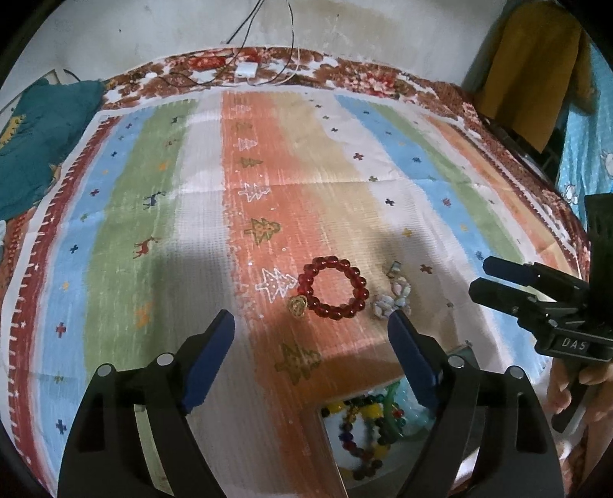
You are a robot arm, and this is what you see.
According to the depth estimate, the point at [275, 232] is two hundred sixty-five millimetres from the camera.
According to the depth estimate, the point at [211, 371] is eighty-one millimetres from the camera.
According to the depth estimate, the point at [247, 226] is two hundred sixty-four millimetres from the camera.
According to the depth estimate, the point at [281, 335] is two hundred one millimetres from the camera.
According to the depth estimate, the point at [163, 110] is four hundred seven millimetres from the camera.
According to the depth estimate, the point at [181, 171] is two hundred ninety-seven millimetres from the camera.
